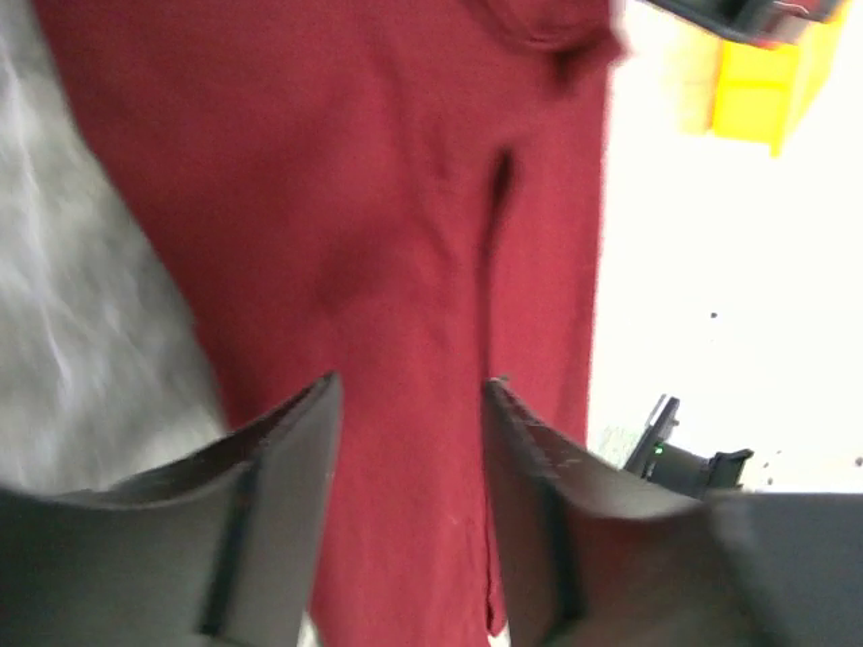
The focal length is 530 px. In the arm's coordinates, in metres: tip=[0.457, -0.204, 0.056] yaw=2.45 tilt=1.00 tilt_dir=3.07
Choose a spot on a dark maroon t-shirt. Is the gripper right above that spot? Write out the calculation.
Dark maroon t-shirt: pixel (366, 202)
Where the gripper would land: (327, 356)
Error right in the picture ~ 0.015 m
Error up in the picture ~ 0.048 m
Picture right, in the arm's axes = (cos(yaw), sin(yaw)) = (cos(2.45), sin(2.45)) = (-0.770, 0.638)
Picture up, in the arm's axes = (-sin(yaw), cos(yaw)) = (-0.638, -0.770)
Move = error right * picture right + error up * picture up = 0.015 * (-0.770, 0.638) + 0.048 * (-0.638, -0.770) = (-0.042, -0.027) m
Target = tip + move = (0.457, -0.204) + (-0.042, -0.027) = (0.415, -0.231) m
Distance to move = sqrt((-0.042)**2 + (-0.027)**2) = 0.050 m
Lined up (within 0.02 m)? 0.050 >= 0.02, so no
